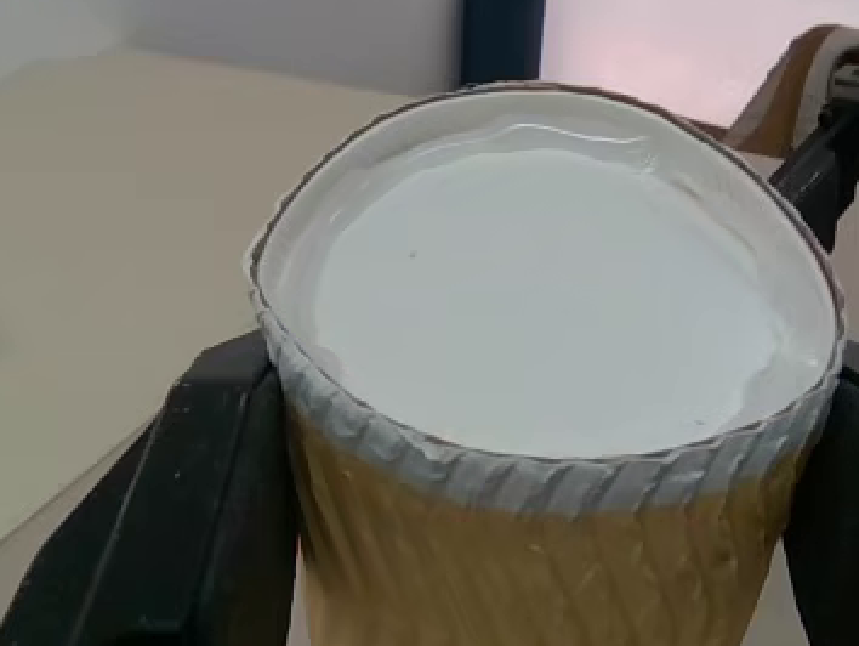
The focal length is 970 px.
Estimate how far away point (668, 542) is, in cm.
7.5
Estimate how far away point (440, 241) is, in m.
0.096
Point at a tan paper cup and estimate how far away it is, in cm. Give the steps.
Location: (552, 324)
Endpoints: (305, 506), (818, 426)
Size in pixels = sqrt((818 - 305)^2 + (506 - 426)^2) = 519 px
Real size: about 4.4 cm
Distance from the camera = focal length * real size / size in pixels = 970 * 4.4 / 519 = 8.2 cm
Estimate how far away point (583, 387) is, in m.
0.078
